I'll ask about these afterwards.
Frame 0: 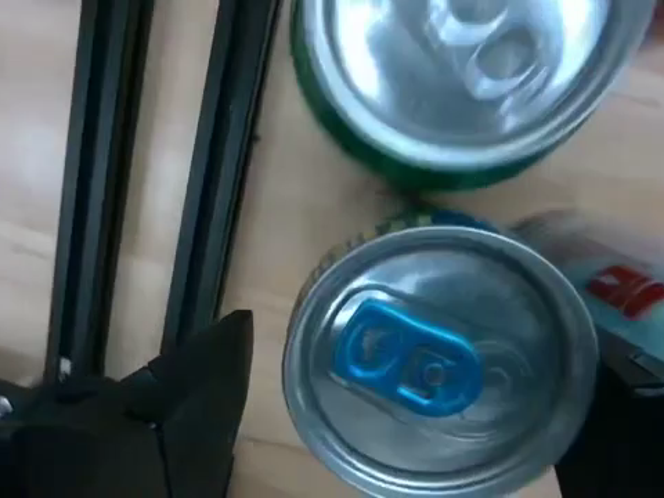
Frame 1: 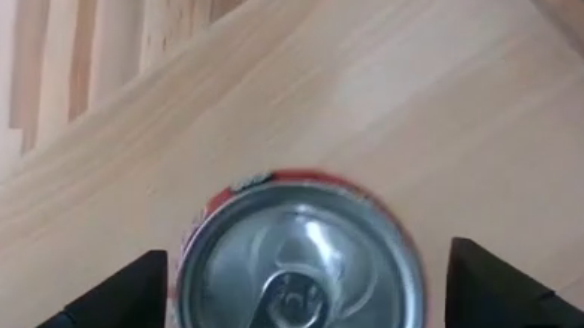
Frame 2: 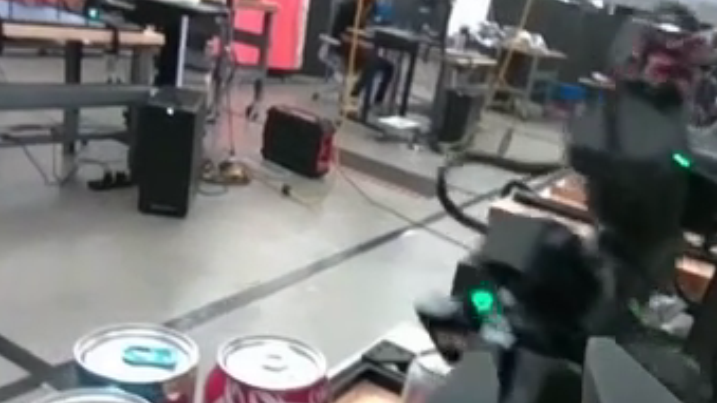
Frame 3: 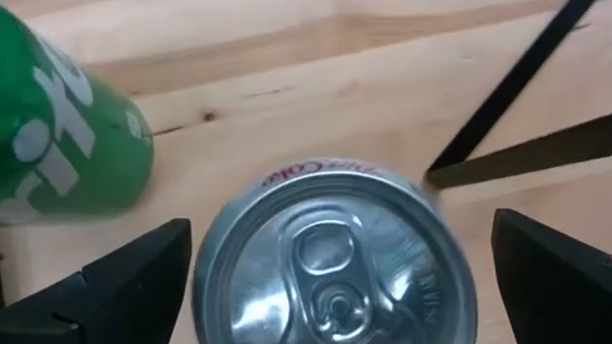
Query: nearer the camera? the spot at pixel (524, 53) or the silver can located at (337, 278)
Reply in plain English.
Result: Should be the silver can located at (337, 278).
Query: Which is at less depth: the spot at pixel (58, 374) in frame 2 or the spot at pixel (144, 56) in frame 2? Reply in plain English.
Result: Looks like the spot at pixel (58, 374) in frame 2.
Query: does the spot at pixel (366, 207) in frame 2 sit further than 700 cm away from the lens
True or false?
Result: false
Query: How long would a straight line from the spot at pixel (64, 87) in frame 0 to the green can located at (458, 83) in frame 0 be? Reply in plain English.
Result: They're about 19.5 cm apart.
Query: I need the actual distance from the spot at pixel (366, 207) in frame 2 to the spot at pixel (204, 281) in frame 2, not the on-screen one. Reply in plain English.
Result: It's about 153.3 cm.
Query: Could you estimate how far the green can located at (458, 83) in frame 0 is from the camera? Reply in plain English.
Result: Roughly 7.8 cm.
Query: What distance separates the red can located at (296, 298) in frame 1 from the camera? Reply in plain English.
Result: Roughly 10.0 cm.
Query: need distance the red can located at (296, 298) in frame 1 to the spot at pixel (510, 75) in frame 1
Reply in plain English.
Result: Roughly 18.7 cm.
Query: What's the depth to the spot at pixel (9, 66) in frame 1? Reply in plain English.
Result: The spot at pixel (9, 66) in frame 1 sits about 40.1 cm away.
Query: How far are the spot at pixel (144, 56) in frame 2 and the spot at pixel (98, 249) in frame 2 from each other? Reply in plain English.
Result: About 129.6 cm apart.
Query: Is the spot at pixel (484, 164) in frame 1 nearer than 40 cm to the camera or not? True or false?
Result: true
